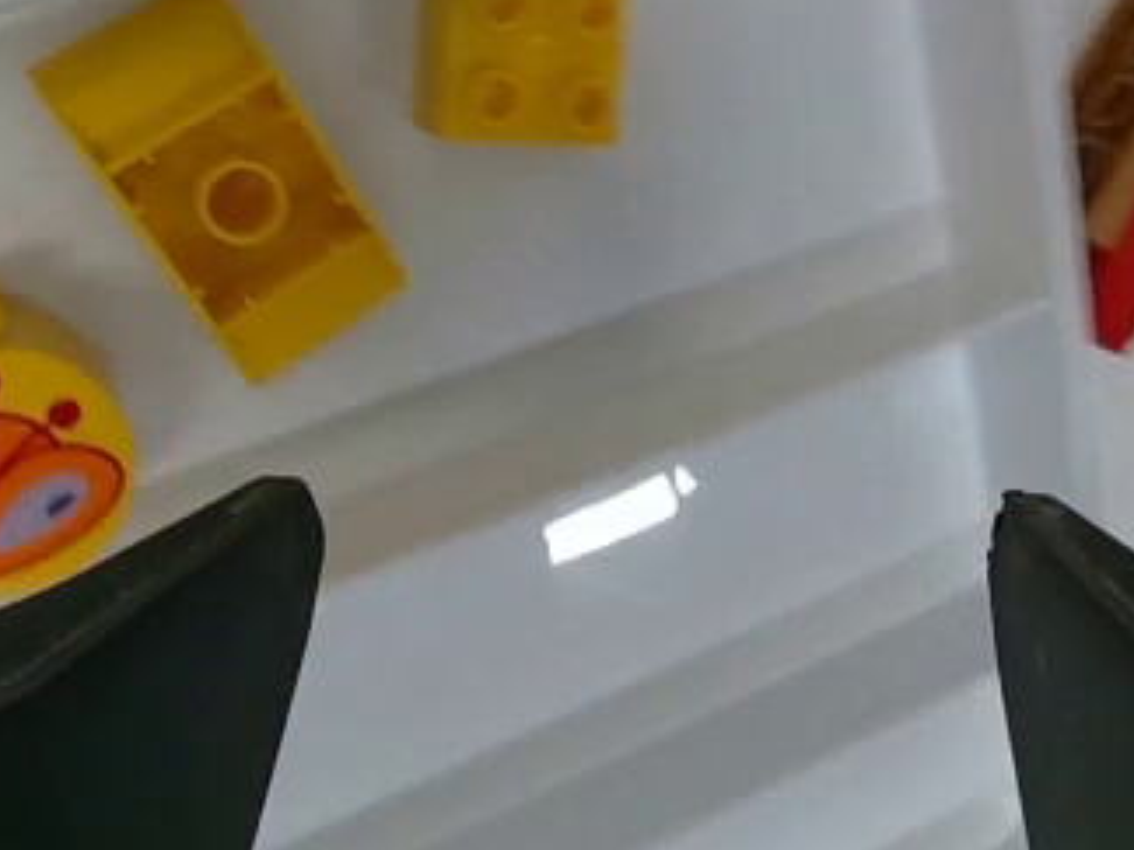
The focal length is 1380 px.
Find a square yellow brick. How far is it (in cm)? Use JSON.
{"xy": [519, 26], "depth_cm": 22.8}
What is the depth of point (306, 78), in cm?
23.3
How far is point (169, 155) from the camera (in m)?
0.21
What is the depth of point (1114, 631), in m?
0.10
